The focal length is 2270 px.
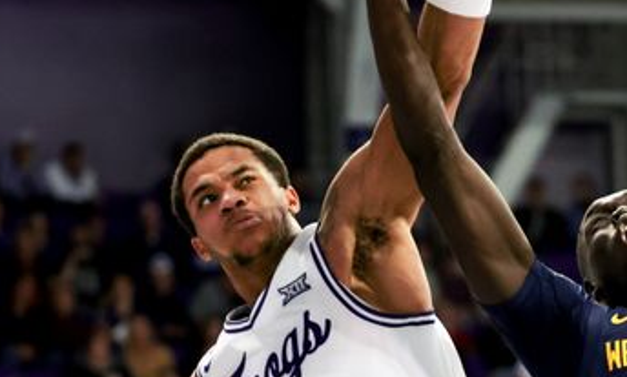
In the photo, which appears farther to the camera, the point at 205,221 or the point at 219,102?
the point at 219,102

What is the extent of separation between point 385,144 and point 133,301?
559 inches

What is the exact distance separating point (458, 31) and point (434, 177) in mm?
524

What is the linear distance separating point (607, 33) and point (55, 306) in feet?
24.7

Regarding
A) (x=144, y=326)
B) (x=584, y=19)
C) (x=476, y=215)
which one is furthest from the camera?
(x=584, y=19)

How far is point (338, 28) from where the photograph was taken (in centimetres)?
2352

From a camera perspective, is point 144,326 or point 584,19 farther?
point 584,19

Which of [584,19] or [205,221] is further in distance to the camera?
[584,19]

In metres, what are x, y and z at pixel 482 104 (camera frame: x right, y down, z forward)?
(1.81, -0.90, 24.38)

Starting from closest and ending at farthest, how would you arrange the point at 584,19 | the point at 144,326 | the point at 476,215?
1. the point at 476,215
2. the point at 144,326
3. the point at 584,19

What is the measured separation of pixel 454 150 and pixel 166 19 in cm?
1948

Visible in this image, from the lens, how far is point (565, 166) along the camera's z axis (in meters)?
25.1

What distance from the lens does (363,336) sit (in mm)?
5702

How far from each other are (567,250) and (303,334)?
1577 cm

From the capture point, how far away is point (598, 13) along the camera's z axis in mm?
21322

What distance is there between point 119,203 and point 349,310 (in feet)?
56.0

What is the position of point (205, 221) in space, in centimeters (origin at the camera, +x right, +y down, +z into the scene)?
(-29, 9, 605)

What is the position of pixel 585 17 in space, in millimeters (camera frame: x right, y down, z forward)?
(2576, -1621, 21404)

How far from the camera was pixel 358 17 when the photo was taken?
22448mm

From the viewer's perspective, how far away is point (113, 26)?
24496mm

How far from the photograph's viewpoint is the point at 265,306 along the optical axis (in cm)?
590

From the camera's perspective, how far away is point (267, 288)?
596cm

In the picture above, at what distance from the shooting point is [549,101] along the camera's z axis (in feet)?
76.5
